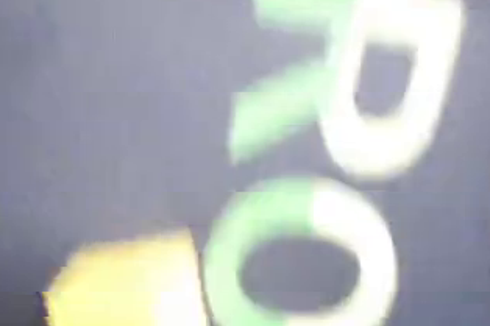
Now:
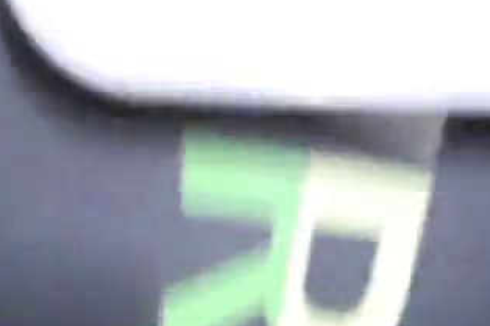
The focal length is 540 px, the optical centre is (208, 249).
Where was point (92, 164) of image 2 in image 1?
out of view
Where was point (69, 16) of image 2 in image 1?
out of view
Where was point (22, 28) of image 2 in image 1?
out of view
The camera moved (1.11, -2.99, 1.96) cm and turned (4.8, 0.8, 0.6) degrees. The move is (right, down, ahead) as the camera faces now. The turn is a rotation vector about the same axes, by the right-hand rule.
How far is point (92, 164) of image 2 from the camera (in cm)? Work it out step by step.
Match in image 1: out of view, so can't triangulate
Depth by eye ≈ 9.0 cm
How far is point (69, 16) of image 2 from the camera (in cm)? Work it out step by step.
Match in image 1: out of view, so can't triangulate
Depth by eye ≈ 7.8 cm
